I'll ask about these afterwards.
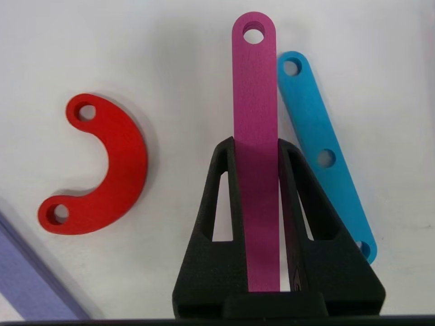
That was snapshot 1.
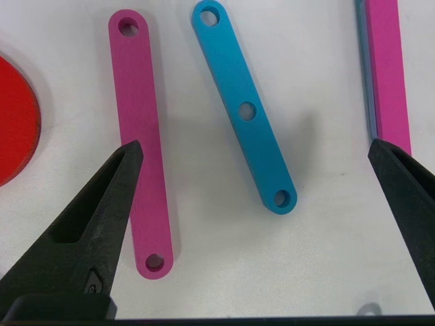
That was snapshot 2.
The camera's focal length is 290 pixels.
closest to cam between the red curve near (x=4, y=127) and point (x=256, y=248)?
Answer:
The red curve near (x=4, y=127) is the nearer one.
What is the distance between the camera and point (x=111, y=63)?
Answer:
The depth is 14.5 cm.
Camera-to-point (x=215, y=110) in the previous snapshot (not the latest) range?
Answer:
It's roughly 15.5 cm from the lens.
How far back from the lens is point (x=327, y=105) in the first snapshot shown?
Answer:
Roughly 15.6 cm.
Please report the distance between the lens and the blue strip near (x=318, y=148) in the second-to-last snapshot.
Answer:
The blue strip near (x=318, y=148) in the second-to-last snapshot sits about 14.7 cm away.
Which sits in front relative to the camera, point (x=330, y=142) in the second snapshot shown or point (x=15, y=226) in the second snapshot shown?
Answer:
Point (x=15, y=226) in the second snapshot shown is closer to the camera.
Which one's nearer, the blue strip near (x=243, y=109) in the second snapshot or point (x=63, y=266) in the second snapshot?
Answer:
Point (x=63, y=266) in the second snapshot is in front.
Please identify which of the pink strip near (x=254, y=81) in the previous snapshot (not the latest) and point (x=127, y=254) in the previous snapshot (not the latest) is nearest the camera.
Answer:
The pink strip near (x=254, y=81) in the previous snapshot (not the latest) is closer.
